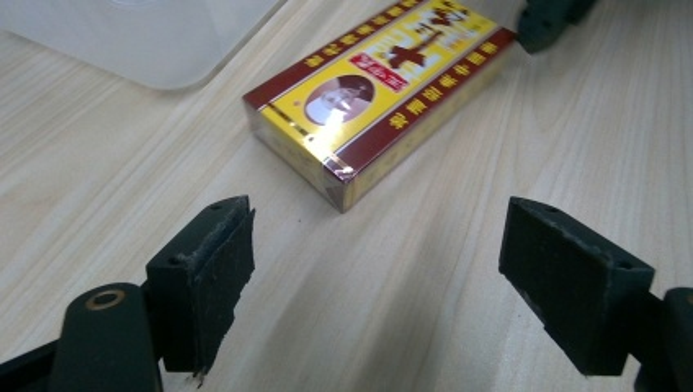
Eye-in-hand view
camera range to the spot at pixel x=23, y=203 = 14.2 centimetres
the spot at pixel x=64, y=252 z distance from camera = 13.3 centimetres
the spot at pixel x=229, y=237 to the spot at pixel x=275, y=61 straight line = 13.9 centimetres
